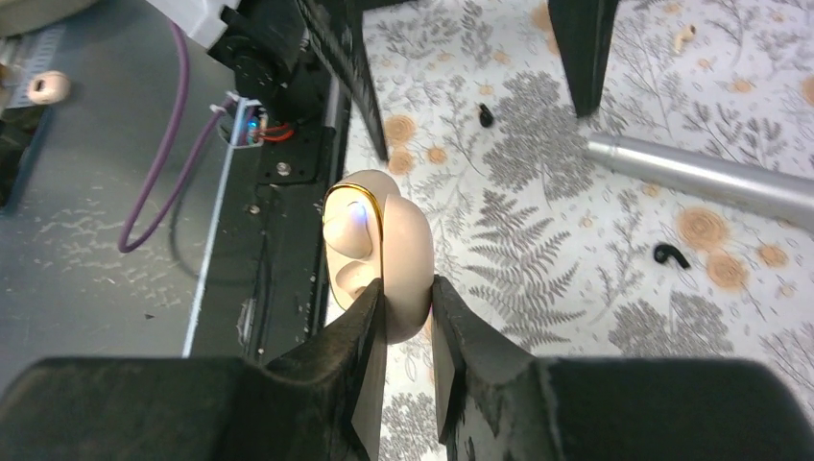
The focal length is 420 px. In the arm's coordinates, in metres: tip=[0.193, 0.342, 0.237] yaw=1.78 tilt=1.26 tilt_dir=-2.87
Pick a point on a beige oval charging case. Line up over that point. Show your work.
Beige oval charging case: pixel (377, 234)
Where the gripper would land: (408, 286)
Offset right in the image: about -0.007 m
Offset up in the image: about 0.013 m
Image right, in the arm's axes = (cos(yaw), sin(yaw)) = (cos(1.78), sin(1.78)) = (-0.208, 0.978)
Image up, in the arm's axes = (-sin(yaw), cos(yaw)) = (-0.978, -0.208)
Move = offset right * image right + offset up * image up = -0.007 * (-0.208, 0.978) + 0.013 * (-0.978, -0.208) = (-0.011, -0.010) m
Target = tip + move = (0.193, 0.342) + (-0.011, -0.010) = (0.182, 0.332) m
Distance to move = sqrt((-0.011)^2 + (-0.010)^2) = 0.015 m
Lined up before moving (within 0.02 m)? 0.015 < 0.02, so yes
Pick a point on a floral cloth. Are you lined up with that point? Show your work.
Floral cloth: pixel (549, 226)
Where the gripper would land: (408, 286)
Offset right in the image: about 0.089 m
Offset up in the image: about 0.112 m
Image right, in the arm's axes = (cos(yaw), sin(yaw)) = (cos(1.78), sin(1.78)) = (-0.208, 0.978)
Image up, in the arm's axes = (-sin(yaw), cos(yaw)) = (-0.978, -0.208)
Move = offset right * image right + offset up * image up = 0.089 * (-0.208, 0.978) + 0.112 * (-0.978, -0.208) = (-0.128, 0.064) m
Target = tip + move = (0.193, 0.342) + (-0.128, 0.064) = (0.065, 0.406) m
Distance to move = sqrt((-0.128)^2 + 0.064^2) = 0.143 m
Lined up (within 0.02 m)? 0.143 >= 0.02, so no
